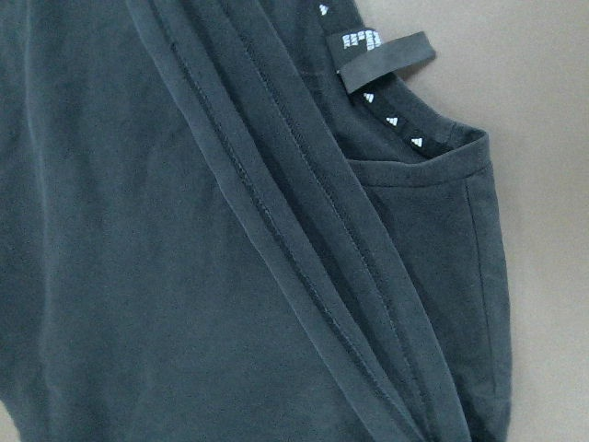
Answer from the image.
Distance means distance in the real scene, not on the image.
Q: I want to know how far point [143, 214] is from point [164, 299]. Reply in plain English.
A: A straight line from point [143, 214] to point [164, 299] would be 60 millimeters long.
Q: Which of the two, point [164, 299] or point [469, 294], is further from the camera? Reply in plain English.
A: In this photo, of point [164, 299] and point [469, 294], the more distant one is point [164, 299].
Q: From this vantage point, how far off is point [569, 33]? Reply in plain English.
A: The distance from the camera to point [569, 33] is 224 millimeters.
